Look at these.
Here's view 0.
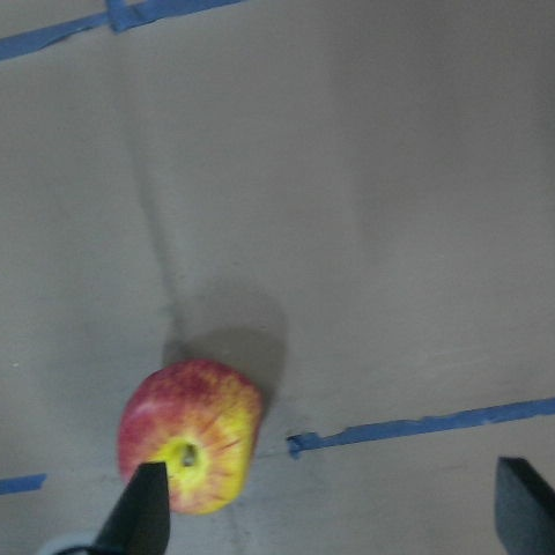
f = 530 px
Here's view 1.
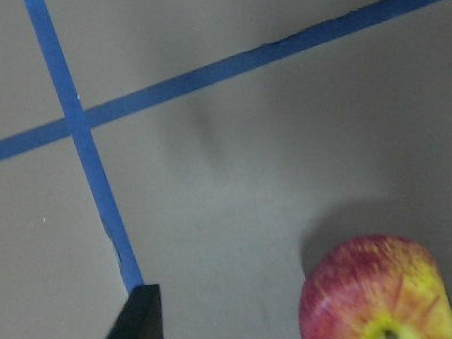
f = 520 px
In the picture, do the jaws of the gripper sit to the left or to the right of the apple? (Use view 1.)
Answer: left
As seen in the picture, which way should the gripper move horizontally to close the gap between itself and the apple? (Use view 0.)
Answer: left
